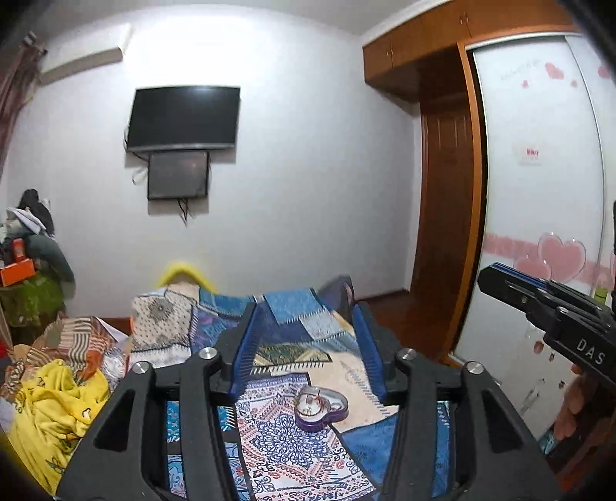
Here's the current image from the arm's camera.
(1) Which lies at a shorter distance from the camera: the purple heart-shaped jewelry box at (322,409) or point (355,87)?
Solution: the purple heart-shaped jewelry box at (322,409)
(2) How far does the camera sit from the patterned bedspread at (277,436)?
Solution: 0.31 meters
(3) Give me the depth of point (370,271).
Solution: 2.12 meters
